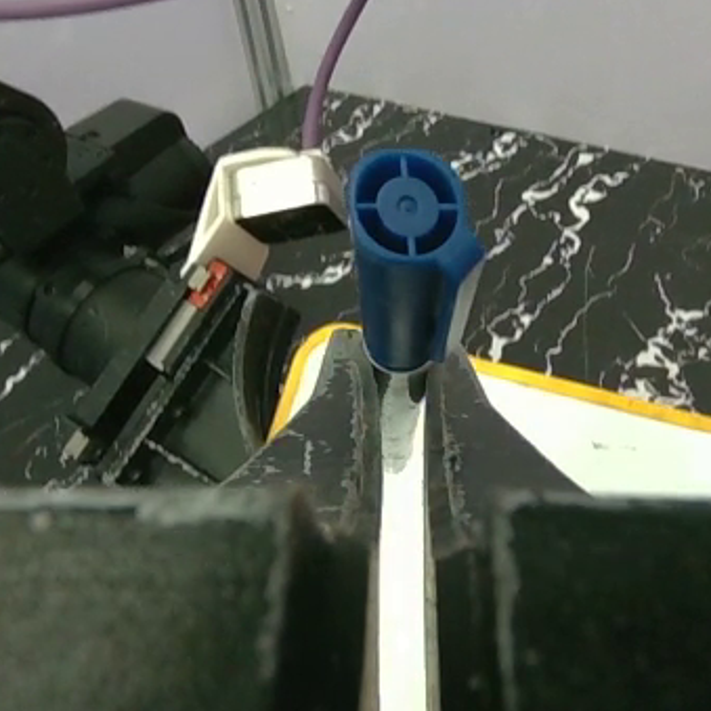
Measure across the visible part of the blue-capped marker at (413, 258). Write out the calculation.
True size ~ 1.4 cm
Opposite edges: (354, 266), (483, 250)
Size in the image = sqrt((483 - 354)**2 + (266 - 250)**2) = 130 px
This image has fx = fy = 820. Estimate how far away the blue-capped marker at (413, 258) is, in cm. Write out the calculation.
Distance = focal length * true size / size in the image = 820 * 1.4 / 130 = 8.8 cm
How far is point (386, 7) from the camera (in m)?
0.802
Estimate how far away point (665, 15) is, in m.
0.655
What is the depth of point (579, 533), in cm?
3.5
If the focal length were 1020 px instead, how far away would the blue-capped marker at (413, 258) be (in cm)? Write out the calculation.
Distance = focal length * true size / size in the image = 1020 * 1.4 / 130 = 11.0 cm
